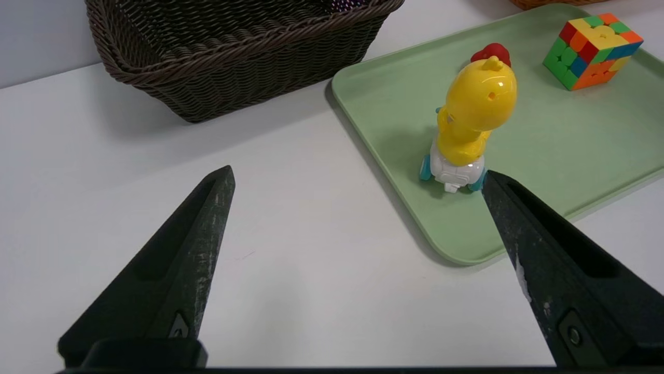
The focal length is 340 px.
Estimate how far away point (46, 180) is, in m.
0.339
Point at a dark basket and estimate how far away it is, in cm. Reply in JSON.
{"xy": [218, 55], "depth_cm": 28.2}
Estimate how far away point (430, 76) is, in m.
0.406
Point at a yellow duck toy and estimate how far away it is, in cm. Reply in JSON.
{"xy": [480, 102], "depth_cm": 24.0}
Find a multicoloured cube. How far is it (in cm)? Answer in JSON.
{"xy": [595, 44], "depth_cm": 34.6}
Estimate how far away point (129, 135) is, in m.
0.369
